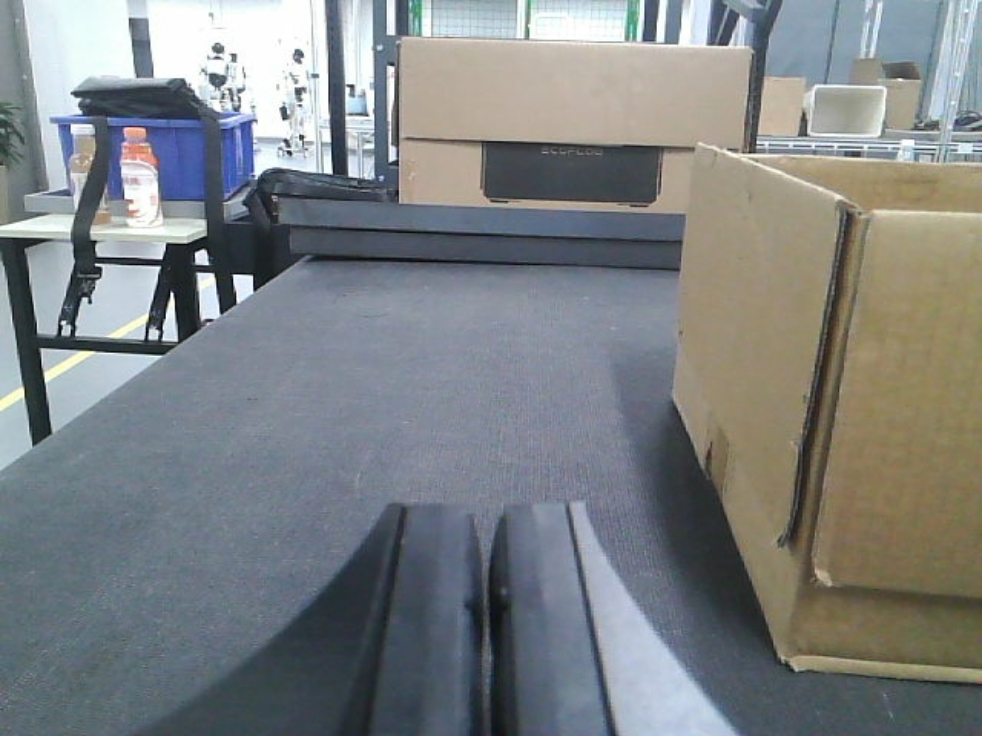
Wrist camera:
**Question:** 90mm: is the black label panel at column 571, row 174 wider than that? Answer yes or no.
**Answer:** no

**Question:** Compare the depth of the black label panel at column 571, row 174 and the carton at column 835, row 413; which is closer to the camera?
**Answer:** the carton

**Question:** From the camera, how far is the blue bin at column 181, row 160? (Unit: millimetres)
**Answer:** 1388mm

